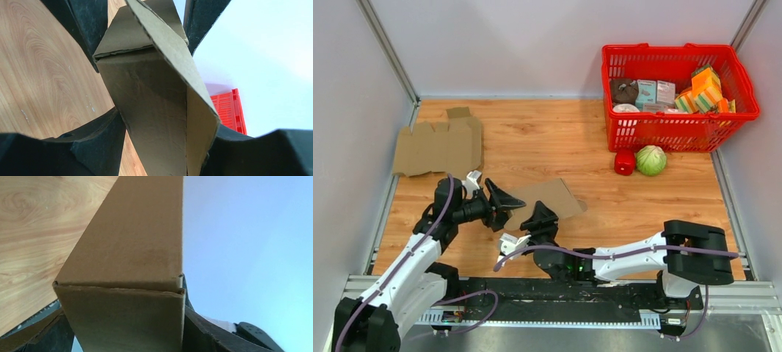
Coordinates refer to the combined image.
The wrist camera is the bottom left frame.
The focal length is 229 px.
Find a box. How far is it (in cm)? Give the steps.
Location: (130, 308)
Endpoints: (59, 272), (182, 272)
Size in the image = 182 - 59 = 123 px
True size ≈ 4.7 cm
Depth = focal length * true size / size in the image = 229 * 4.7 / 123 = 8.8 cm
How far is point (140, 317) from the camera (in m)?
0.093
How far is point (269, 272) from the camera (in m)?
0.762
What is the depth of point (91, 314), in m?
0.095
